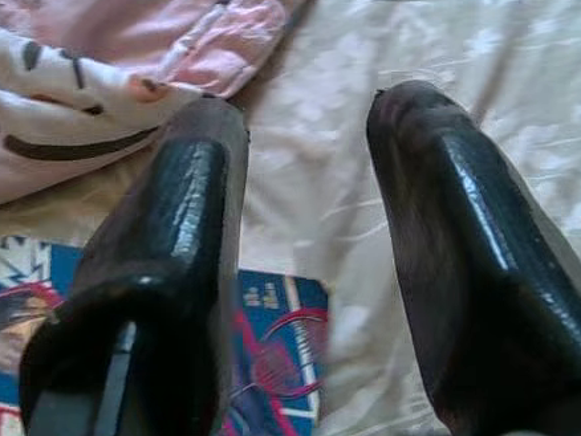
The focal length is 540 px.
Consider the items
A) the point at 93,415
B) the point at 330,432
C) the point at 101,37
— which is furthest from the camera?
the point at 101,37

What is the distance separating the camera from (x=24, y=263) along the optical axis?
335 millimetres

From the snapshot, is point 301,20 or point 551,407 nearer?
point 551,407

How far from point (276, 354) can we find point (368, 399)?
5.9 cm

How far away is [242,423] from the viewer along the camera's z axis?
292 mm

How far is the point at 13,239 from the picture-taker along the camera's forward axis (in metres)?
0.338

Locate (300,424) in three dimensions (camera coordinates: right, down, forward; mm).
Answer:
(5, 110, 292)

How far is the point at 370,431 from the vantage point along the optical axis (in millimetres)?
303

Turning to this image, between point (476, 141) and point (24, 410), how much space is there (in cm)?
6.9

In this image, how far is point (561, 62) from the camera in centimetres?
40.4

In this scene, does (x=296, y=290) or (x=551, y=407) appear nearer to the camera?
(x=551, y=407)

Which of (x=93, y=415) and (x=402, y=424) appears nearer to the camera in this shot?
(x=93, y=415)

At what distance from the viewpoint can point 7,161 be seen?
345 mm

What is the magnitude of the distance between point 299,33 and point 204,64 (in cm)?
10.1

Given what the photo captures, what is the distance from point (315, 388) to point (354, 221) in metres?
0.110

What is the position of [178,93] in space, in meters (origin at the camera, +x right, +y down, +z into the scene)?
(-0.071, -0.080, 0.339)

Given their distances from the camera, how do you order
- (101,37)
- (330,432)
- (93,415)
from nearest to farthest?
(93,415)
(330,432)
(101,37)

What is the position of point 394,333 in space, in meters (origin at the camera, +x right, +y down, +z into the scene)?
(0.062, 0.069, 0.323)

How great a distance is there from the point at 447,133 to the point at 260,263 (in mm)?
276

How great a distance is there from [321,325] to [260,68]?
209 mm

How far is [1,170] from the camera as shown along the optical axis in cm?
34.6

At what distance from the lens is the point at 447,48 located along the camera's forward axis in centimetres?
41.5

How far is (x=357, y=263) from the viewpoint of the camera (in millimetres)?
341
